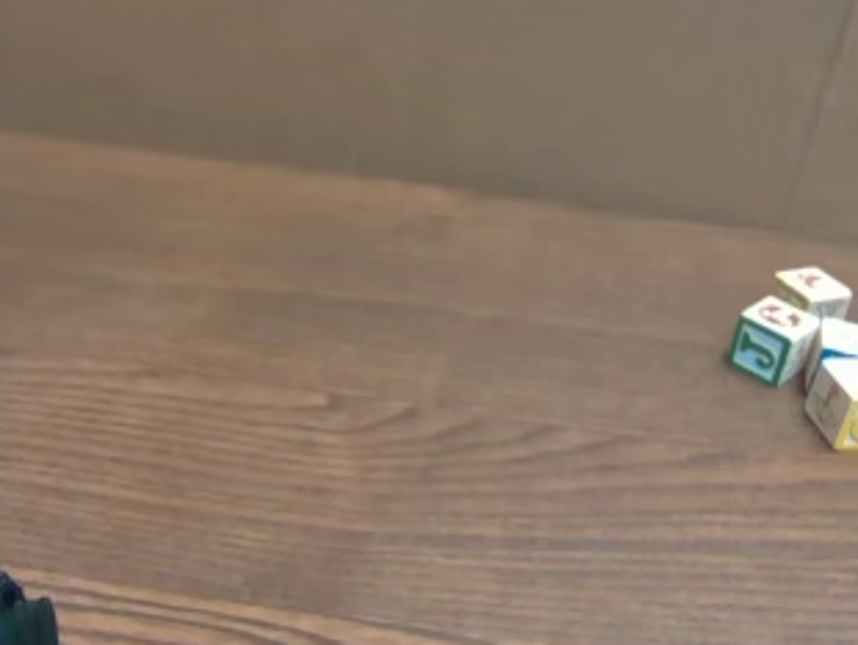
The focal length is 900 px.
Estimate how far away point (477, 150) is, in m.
0.628
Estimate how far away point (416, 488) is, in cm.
35.8
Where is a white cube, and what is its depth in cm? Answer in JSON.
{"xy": [812, 289], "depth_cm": 47.8}
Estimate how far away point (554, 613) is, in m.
0.311
